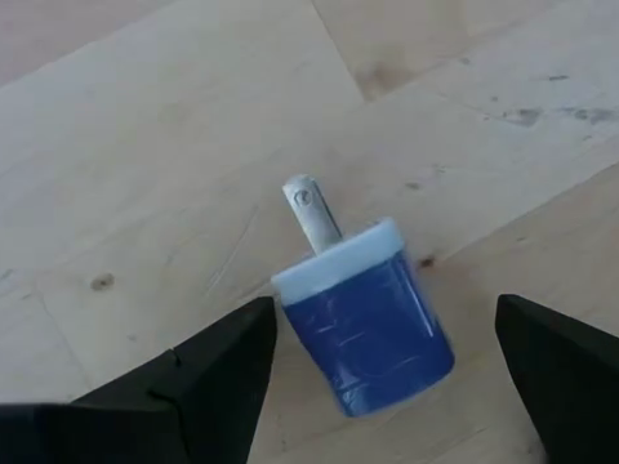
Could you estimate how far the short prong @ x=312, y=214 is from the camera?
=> roughly 10.2 centimeters
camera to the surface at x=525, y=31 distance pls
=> roughly 10.2 centimeters
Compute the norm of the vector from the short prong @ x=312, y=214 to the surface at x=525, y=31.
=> roughly 7.2 centimeters
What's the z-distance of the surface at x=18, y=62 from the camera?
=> roughly 10.4 centimeters
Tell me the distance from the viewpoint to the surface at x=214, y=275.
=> roughly 10.5 centimeters
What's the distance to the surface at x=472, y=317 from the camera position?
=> roughly 10.5 centimeters
